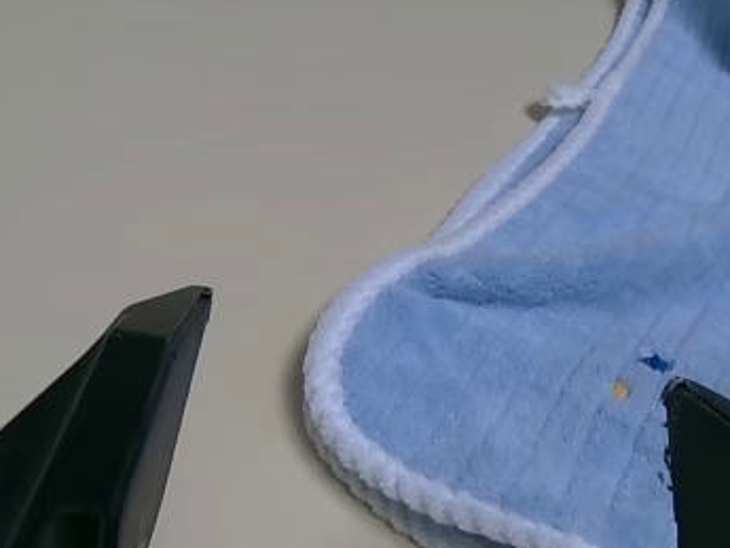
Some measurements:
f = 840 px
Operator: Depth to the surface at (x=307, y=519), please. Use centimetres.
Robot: Approx. 19.6 centimetres.
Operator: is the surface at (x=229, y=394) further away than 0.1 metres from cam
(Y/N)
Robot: Y.
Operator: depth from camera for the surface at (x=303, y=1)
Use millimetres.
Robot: Approx. 360 millimetres.
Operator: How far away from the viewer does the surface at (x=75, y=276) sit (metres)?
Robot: Approx. 0.230 metres.
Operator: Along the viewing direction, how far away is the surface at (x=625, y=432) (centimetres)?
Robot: Approx. 21.1 centimetres.
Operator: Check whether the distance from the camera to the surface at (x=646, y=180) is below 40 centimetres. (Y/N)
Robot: Y.
